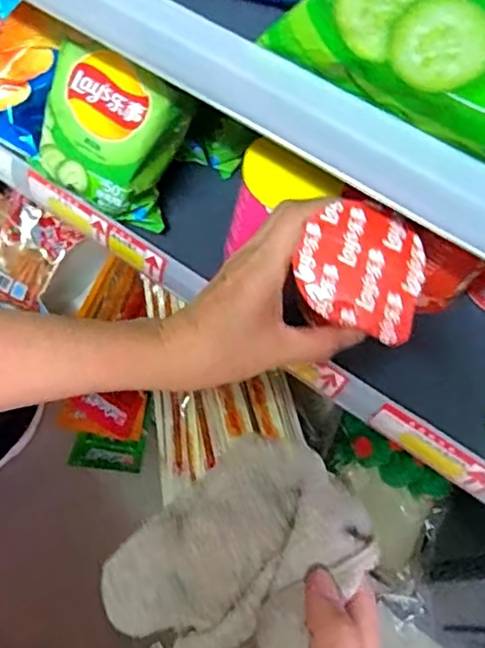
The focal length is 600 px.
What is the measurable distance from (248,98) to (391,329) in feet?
0.47

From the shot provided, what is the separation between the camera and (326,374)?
46.2 centimetres

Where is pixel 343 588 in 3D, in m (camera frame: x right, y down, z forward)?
(0.046, 0.121, 0.305)

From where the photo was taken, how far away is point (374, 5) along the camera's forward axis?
22.2 centimetres

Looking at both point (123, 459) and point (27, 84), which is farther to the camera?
point (123, 459)

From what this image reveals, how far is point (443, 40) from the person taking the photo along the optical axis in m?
0.22

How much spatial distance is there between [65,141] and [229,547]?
11.93 inches

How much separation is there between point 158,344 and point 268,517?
0.355 ft

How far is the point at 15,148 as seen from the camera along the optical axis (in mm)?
483

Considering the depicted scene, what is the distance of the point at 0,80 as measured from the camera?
474 millimetres

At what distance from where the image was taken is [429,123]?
0.822 ft

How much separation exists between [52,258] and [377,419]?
437 mm

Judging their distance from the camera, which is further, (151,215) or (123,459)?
(123,459)

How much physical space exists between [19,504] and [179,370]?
0.55 m

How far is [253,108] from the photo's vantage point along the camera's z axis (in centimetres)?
28.7

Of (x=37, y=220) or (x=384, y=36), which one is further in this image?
(x=37, y=220)

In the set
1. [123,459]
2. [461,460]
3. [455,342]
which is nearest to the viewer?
[461,460]

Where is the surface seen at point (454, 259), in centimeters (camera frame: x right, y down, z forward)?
(15.1, -4.9, 44.4)

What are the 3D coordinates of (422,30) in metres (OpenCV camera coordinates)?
(0.067, -0.110, 0.219)

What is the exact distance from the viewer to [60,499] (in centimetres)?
80.4

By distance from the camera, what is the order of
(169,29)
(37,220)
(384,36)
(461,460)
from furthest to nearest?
(37,220) → (461,460) → (169,29) → (384,36)

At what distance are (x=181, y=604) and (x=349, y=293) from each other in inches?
7.11

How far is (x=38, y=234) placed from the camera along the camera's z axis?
2.339 feet
